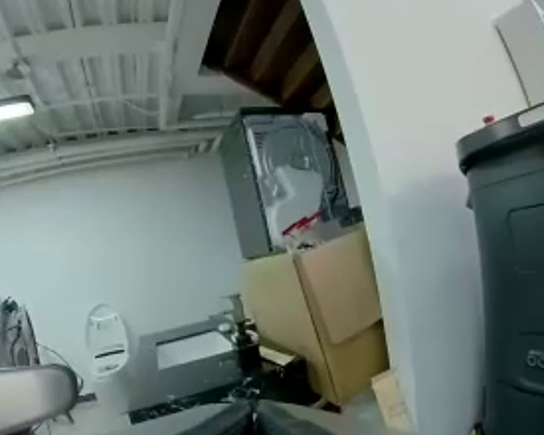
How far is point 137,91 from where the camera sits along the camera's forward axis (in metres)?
2.506

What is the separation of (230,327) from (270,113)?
47.16 inches

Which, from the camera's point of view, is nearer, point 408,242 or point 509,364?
point 509,364

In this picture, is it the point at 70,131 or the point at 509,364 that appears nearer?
the point at 509,364

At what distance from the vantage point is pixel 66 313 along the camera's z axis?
2518mm

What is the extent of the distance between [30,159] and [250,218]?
7.860ft

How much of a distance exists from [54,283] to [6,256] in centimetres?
59.8

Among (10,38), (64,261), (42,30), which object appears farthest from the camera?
(64,261)

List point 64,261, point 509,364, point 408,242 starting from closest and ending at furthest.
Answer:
point 509,364
point 408,242
point 64,261

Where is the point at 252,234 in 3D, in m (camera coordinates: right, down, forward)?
(-0.115, 0.098, 1.739)

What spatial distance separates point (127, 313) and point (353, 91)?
2915 mm

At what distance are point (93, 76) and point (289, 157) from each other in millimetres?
1812

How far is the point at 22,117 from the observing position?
2.224 meters

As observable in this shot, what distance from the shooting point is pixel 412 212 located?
0.764 meters

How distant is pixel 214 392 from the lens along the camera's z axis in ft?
2.233

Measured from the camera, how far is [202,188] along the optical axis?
131.04 inches

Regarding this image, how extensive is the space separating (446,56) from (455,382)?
1.160m

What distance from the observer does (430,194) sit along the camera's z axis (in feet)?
2.642

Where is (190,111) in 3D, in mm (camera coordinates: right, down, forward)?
(-791, -1061, 2855)

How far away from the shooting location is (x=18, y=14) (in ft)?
4.316

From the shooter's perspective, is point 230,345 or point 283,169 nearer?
point 230,345

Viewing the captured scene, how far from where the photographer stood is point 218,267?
10.439 feet

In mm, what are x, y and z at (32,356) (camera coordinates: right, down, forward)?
(-1420, 795, 1341)
